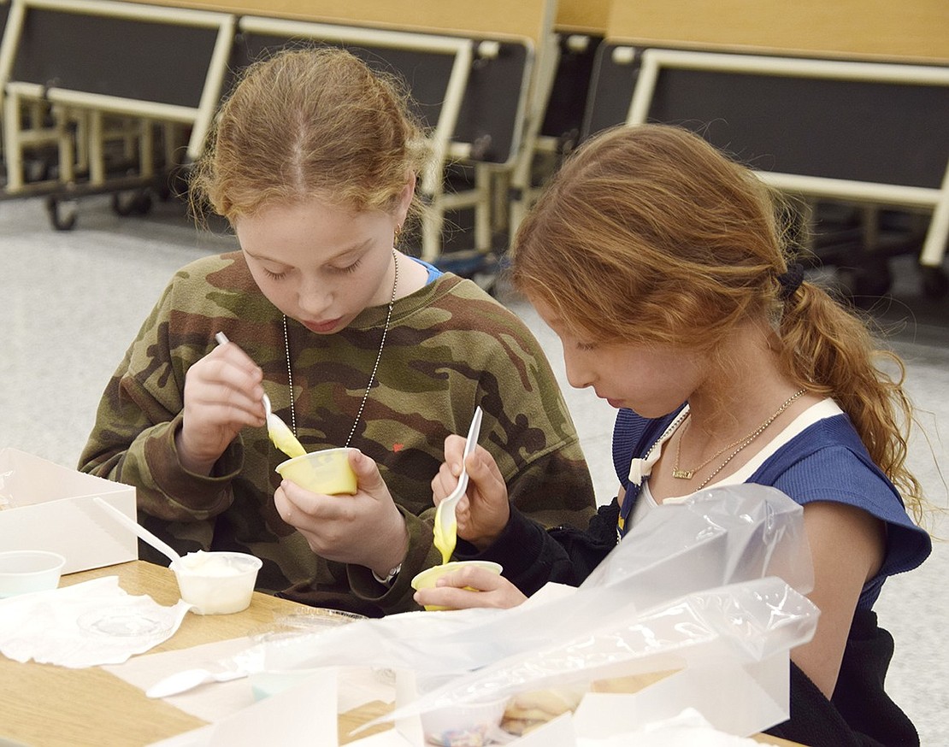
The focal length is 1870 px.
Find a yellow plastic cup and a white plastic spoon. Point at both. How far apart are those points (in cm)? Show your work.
Yellow plastic cup: at (448, 568), depth ≈ 155.0 cm
White plastic spoon: at (450, 500), depth ≈ 163.8 cm
Difference across the image ≈ 5.1 cm
Depth difference = 163.8 - 155.0 = 8.8 cm
Straight-line distance = √(difference across the image² + depth difference²) = √(5.1² + 8.8²) = 10.2 cm
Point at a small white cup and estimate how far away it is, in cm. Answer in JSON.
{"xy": [217, 581], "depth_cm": 157.6}
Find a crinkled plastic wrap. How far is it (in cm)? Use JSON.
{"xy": [615, 613], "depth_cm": 136.7}
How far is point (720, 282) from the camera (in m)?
1.656
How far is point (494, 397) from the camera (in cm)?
198.9
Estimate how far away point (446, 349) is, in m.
1.987
